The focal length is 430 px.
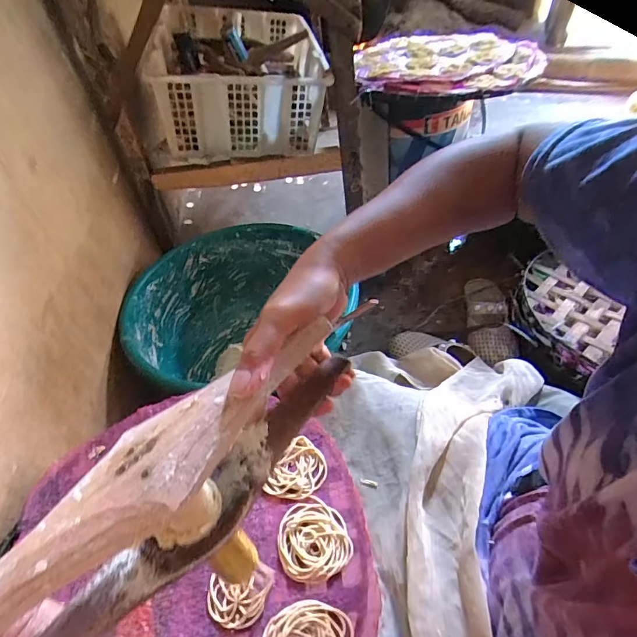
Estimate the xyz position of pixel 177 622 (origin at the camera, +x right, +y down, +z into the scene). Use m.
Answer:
(-0.124, 0.268, 0.380)

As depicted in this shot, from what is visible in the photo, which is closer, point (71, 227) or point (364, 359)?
point (71, 227)

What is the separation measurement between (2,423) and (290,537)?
1.126 feet

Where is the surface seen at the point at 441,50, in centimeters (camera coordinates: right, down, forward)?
(27.7, -60.5, 97.5)

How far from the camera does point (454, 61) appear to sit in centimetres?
92.4

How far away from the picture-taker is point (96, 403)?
0.67m

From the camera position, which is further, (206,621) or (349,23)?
(349,23)

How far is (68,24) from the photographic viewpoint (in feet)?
2.67

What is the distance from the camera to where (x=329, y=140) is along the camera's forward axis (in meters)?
1.70

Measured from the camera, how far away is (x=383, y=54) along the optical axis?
39.77 inches

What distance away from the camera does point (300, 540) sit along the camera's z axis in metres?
0.41

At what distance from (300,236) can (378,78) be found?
366 mm

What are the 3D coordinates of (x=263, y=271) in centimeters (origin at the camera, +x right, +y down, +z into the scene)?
(-13.1, -11.1, 102.2)

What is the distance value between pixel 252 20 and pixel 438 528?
4.376 feet

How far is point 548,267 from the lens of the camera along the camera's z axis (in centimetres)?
87.6

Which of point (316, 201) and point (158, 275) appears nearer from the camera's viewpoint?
point (158, 275)

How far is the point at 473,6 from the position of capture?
6.931ft

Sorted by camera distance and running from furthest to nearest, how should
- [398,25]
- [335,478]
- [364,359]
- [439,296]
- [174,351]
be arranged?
[398,25] → [439,296] → [174,351] → [364,359] → [335,478]

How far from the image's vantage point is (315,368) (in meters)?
0.38

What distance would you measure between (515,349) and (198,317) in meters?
0.68

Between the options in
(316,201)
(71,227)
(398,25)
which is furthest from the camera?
(398,25)

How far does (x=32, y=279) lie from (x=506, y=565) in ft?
2.15

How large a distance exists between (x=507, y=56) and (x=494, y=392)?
2.320 feet
